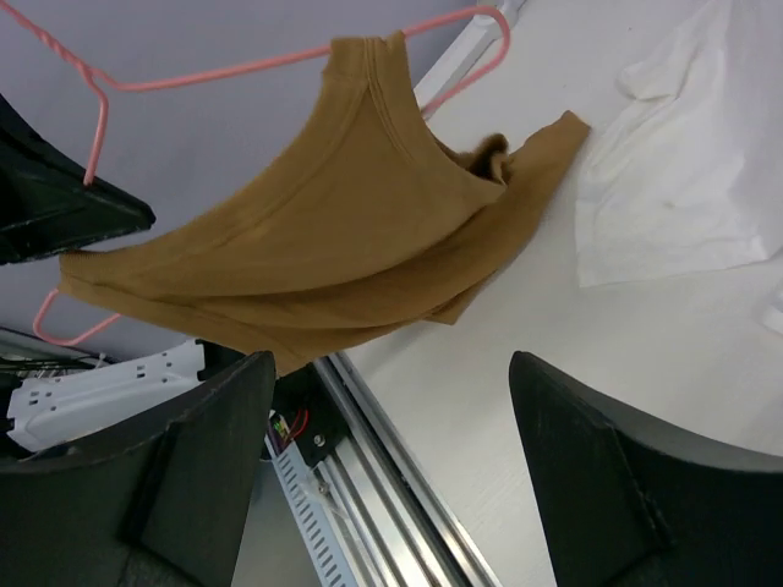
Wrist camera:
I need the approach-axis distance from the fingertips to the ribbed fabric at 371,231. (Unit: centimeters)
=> 17.6
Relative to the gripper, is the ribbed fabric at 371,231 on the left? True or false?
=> True
